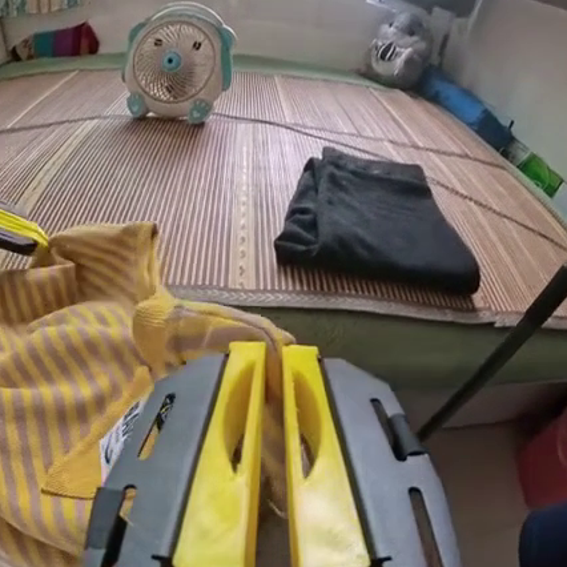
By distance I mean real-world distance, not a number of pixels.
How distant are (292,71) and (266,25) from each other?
0.375m

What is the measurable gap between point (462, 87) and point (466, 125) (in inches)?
20.57

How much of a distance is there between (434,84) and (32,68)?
1.941 metres

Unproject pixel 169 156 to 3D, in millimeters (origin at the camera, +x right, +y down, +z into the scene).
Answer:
(-255, -296, 820)

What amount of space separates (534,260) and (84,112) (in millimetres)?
1282

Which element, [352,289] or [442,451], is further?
[442,451]

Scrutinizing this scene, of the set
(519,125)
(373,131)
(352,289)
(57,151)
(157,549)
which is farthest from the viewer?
(519,125)

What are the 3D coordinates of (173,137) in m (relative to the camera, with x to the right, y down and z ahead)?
(-0.272, -0.374, 0.901)

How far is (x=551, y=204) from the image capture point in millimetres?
1088

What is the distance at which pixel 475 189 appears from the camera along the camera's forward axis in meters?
0.960

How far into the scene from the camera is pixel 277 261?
0.596 meters

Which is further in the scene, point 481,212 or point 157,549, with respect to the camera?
point 481,212

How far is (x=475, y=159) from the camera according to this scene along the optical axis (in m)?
1.159

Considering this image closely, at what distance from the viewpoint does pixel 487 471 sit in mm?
916

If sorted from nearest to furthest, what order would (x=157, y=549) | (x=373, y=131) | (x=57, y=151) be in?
(x=157, y=549), (x=57, y=151), (x=373, y=131)

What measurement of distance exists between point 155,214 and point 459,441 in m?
1.017

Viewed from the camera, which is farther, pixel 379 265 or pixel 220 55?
pixel 220 55

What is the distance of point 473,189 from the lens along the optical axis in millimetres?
952

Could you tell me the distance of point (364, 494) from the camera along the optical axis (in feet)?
0.213

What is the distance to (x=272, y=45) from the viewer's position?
1823mm

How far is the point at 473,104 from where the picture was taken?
1446 mm

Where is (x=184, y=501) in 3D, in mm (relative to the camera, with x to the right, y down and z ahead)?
(-20, 41, 63)

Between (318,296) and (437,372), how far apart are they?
240 mm
